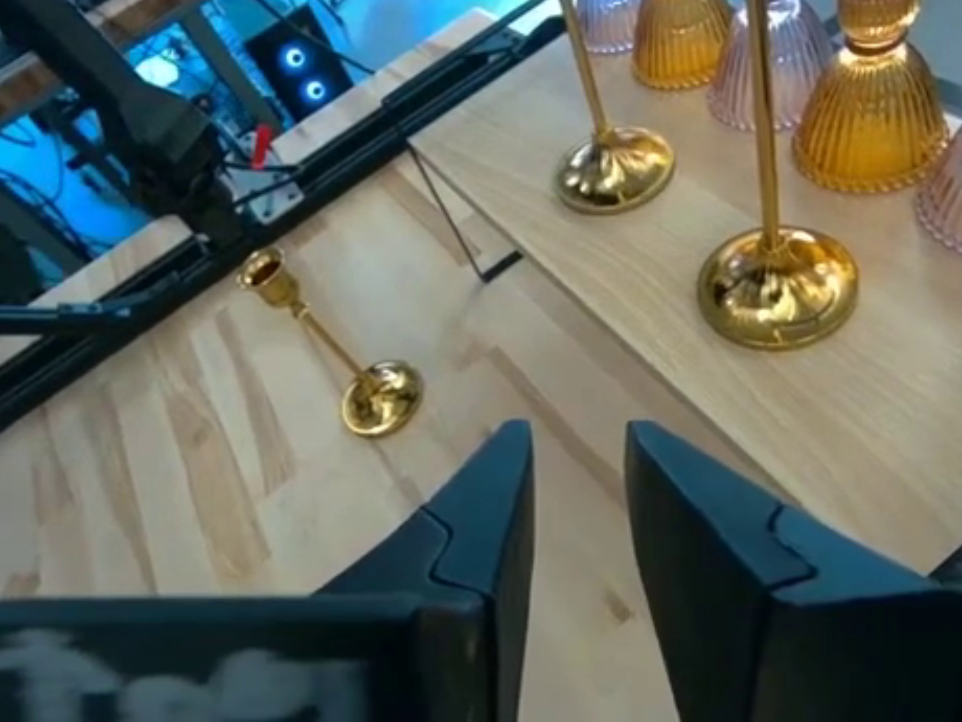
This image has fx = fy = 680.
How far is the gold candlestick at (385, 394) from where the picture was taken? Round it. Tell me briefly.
That's 52 cm.
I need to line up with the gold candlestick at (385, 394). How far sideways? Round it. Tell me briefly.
12 cm left, approximately.
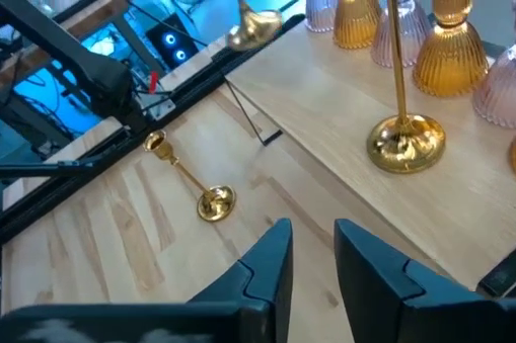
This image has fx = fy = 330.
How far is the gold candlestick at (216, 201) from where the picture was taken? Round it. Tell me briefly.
That's 52 cm.
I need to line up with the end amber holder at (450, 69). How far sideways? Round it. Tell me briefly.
14 cm right, approximately.
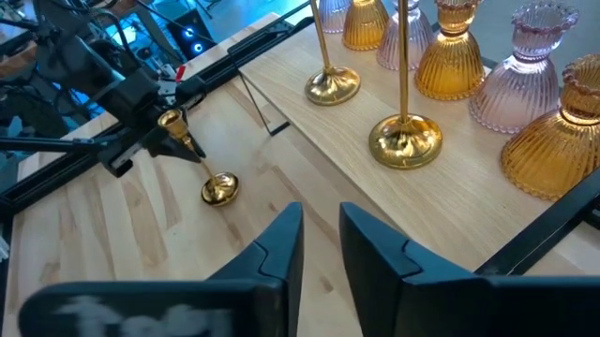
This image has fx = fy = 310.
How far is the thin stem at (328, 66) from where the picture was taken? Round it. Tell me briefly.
That's 37 cm.
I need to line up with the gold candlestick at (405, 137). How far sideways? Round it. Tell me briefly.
9 cm right, approximately.
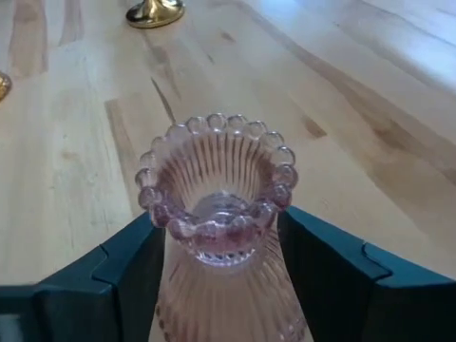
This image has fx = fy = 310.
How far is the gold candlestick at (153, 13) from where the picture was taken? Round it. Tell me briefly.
That's 33 cm.
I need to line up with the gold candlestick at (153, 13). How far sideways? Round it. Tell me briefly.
6 cm left, approximately.
